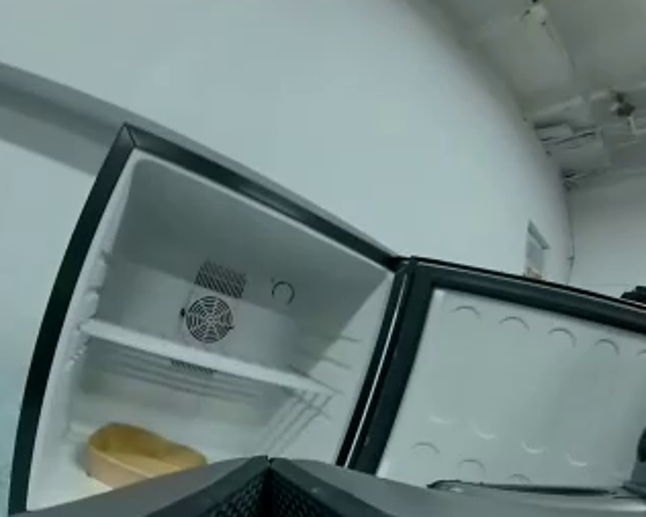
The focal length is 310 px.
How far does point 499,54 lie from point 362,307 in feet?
7.416

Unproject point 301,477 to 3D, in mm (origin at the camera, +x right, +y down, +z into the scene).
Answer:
(-5, 67, 81)

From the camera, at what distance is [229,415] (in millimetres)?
507

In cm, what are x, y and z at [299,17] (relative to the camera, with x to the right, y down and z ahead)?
(-6.1, -90.1, 102.0)

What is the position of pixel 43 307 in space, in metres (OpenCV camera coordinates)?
(-0.745, 0.113, 0.625)

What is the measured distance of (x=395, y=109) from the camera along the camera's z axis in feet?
4.092

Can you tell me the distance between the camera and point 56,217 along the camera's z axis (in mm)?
668

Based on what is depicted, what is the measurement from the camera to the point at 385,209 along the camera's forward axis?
3.813 ft

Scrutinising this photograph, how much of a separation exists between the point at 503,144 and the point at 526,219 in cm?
51.0

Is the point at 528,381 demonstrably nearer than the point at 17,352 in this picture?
Yes

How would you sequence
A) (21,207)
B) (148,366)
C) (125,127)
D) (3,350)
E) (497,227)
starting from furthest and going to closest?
(497,227) → (21,207) → (3,350) → (148,366) → (125,127)

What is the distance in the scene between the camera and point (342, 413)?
16.03 inches

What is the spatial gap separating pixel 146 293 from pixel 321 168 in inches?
28.33

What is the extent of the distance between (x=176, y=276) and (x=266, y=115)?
644 millimetres

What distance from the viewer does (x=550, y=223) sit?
2248 mm

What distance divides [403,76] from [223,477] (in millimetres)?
1566

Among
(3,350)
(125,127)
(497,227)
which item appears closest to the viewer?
(125,127)

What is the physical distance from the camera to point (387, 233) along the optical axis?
3.808 feet

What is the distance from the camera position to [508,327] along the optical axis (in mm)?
354

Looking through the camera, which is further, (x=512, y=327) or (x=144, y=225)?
(x=144, y=225)

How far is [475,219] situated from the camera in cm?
153.0

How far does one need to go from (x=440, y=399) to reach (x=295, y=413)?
0.252 metres

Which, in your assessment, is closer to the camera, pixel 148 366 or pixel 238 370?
pixel 238 370
